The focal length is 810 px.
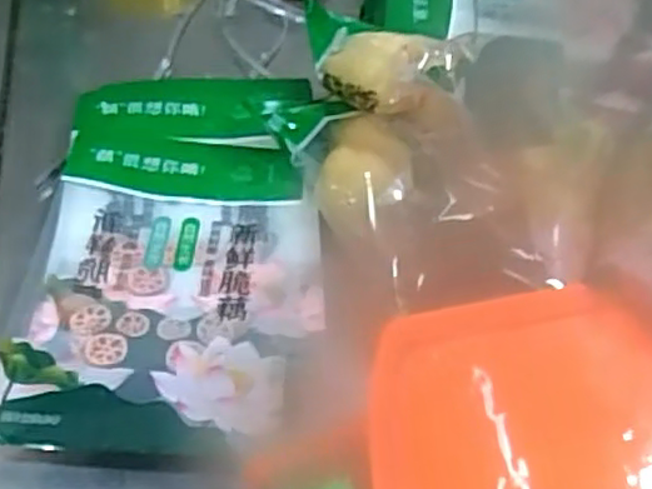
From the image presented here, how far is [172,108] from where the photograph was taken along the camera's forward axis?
0.723 metres

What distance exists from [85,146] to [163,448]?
285 millimetres

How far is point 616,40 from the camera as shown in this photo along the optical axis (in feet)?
2.578

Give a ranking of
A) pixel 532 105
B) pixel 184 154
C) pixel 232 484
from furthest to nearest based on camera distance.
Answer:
pixel 184 154 → pixel 532 105 → pixel 232 484

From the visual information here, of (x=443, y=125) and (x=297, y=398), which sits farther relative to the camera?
(x=443, y=125)

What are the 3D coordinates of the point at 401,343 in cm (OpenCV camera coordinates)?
(4.3, 5.7, 46.8)

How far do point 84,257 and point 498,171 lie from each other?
1.055 feet

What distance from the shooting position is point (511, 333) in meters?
0.474

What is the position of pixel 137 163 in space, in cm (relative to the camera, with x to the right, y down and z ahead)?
(-15.9, -6.9, 68.6)

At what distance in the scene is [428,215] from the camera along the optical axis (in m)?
0.617

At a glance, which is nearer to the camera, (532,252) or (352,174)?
(532,252)

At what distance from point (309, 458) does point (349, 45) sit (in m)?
0.355

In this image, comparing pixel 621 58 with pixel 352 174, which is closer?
pixel 352 174

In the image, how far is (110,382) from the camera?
1.790 ft

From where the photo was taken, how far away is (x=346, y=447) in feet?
1.647

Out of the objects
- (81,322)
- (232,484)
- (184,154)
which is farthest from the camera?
(184,154)

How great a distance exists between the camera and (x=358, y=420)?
51.4cm

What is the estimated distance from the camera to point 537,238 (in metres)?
0.588

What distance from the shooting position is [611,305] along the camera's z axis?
1.605 feet

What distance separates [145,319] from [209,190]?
0.455 feet

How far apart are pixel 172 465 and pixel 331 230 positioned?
0.220m

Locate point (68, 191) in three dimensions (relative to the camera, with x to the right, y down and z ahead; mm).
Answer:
(-210, -43, 663)

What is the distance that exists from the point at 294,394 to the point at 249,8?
1.646 ft
